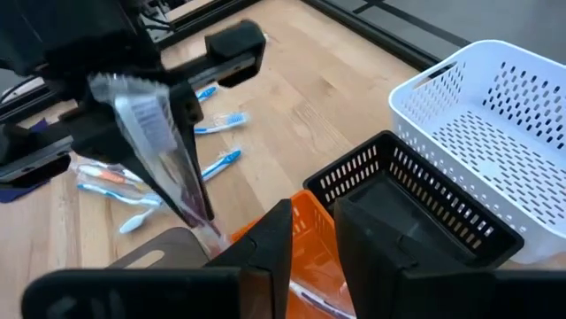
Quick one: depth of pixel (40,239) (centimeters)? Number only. 40.0
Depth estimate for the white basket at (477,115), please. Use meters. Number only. 0.347
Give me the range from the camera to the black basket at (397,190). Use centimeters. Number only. 31.6
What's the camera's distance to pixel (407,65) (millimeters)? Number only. 433
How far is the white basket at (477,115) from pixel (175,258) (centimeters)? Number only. 37.9
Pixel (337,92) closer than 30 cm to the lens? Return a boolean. false
